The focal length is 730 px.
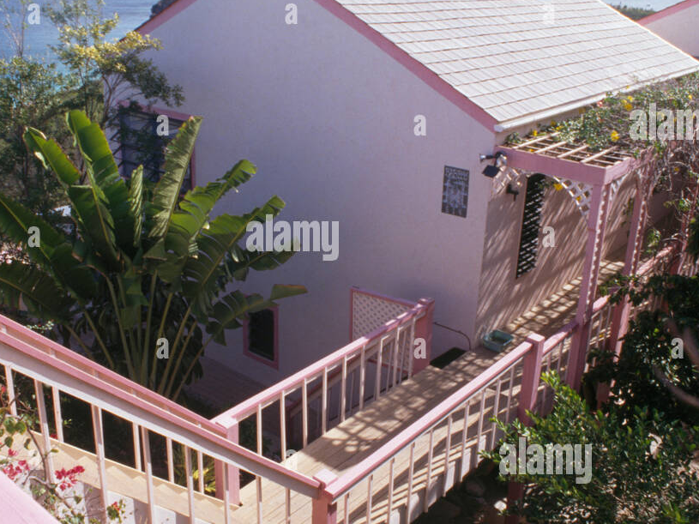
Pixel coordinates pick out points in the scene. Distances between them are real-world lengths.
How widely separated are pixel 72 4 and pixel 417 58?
7.43 meters

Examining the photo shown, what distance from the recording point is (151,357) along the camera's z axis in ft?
32.7

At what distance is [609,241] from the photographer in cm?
1291

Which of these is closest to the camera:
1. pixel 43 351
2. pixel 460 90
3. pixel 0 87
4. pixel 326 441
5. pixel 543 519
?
pixel 43 351

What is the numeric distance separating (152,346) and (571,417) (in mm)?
5949

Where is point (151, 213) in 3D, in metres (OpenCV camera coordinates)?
(-2.44, -0.59, 8.79)

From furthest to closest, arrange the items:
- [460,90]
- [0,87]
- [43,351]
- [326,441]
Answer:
[0,87]
[460,90]
[326,441]
[43,351]

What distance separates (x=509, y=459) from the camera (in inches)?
244

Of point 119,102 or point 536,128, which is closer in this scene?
point 536,128

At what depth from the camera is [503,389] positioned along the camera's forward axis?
27.6 feet

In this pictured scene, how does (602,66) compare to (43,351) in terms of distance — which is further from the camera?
(602,66)

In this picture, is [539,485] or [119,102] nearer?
[539,485]

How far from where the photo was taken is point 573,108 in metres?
9.94

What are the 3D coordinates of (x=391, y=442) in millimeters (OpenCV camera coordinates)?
(338, 1482, 5955)

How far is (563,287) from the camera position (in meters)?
12.1

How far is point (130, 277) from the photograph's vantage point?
848 cm

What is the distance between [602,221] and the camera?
8443mm

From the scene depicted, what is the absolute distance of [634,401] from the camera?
25.1ft

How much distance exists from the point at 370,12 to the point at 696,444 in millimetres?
6886

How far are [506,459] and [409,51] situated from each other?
5451mm

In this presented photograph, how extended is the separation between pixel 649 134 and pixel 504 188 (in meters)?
1.77

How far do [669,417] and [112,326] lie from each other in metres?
6.79

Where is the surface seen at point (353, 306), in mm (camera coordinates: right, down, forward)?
(51, 647, 10533)
